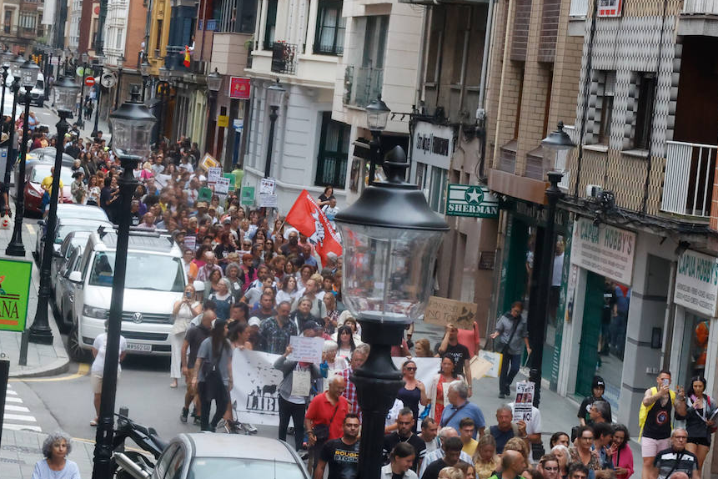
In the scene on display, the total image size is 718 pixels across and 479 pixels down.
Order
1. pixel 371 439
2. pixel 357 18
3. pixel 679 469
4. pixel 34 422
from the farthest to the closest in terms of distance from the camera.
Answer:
pixel 357 18 → pixel 34 422 → pixel 679 469 → pixel 371 439

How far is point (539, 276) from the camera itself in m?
20.3

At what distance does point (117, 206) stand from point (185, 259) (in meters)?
15.3

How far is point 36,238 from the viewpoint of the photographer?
44413mm

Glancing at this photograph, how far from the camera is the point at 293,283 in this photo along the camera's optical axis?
25534 millimetres

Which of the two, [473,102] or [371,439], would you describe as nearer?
[371,439]

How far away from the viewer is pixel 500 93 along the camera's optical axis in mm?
34605

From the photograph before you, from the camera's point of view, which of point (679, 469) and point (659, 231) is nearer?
point (679, 469)

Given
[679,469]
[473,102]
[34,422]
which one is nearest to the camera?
[679,469]

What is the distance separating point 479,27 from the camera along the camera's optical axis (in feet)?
124

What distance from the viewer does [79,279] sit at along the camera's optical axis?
2810cm

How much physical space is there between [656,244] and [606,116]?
3.73 metres

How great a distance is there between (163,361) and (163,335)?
3.56 ft

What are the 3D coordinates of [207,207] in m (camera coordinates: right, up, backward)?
(-3.50, 0.74, -38.63)

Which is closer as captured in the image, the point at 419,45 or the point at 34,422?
the point at 34,422

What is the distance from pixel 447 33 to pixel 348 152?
1347cm

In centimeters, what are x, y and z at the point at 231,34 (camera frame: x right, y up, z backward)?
(-508, 814, -6674)

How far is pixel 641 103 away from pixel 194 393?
9688 mm

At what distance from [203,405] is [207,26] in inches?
2102

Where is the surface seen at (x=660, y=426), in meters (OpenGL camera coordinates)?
(3.51, -2.18, -19.60)

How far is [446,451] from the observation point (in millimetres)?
13825

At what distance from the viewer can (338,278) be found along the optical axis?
98.6ft

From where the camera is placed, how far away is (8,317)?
21.7 m
